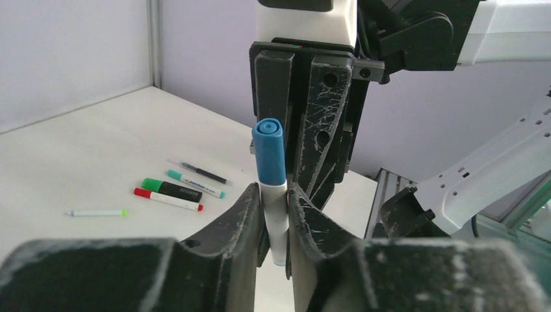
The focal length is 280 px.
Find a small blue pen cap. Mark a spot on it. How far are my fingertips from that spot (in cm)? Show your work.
Where the fingertips would meet: at (274, 190), depth ≈ 14.9 cm
Small blue pen cap: at (266, 130), depth ≈ 11.2 cm
Forward = object depth - fingertip depth = 11.2 - 14.9 = -3.7 cm
Right of the fingertips ≈ -0.3 cm
Down from the fingertips ≈ -2.8 cm
Straight-line distance = √(forward² + right² + down²) = √((-3.7)² + (-0.3)² + (-2.8)²) = 4.6 cm
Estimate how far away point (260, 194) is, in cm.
13.1
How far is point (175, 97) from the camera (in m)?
0.804
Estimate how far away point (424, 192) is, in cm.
38.0
